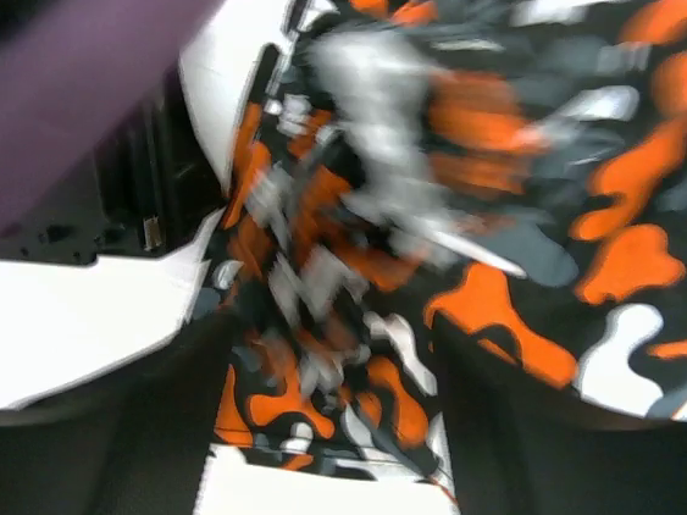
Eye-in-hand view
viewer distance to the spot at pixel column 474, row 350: 106 mm
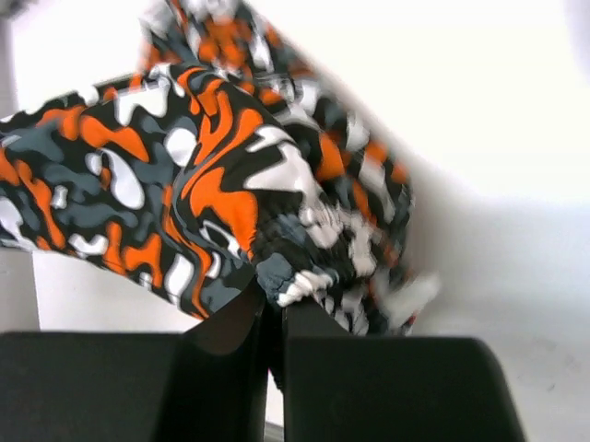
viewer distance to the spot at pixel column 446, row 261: 317 mm
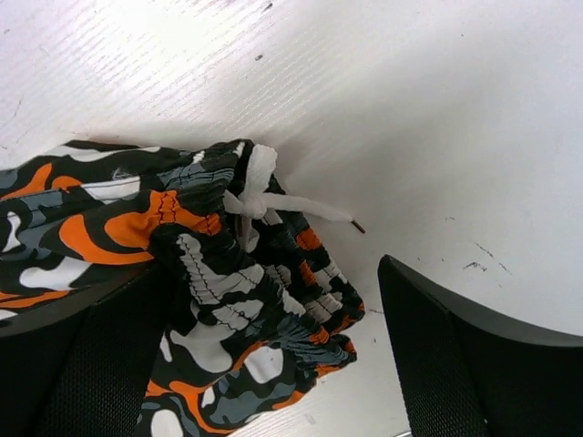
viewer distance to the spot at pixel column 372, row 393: 275 mm
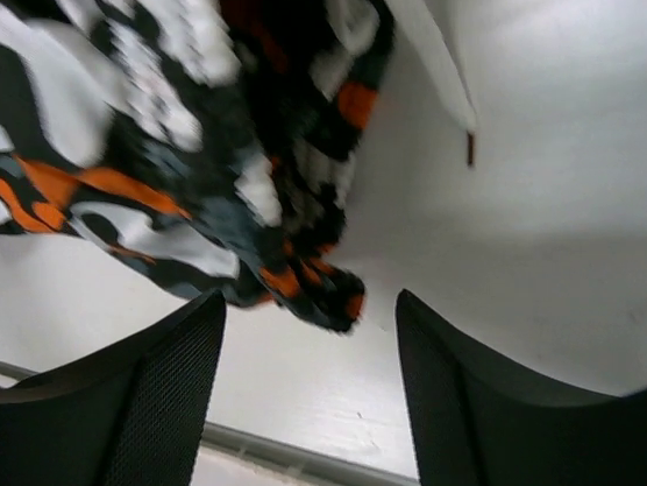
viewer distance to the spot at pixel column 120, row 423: 75 mm
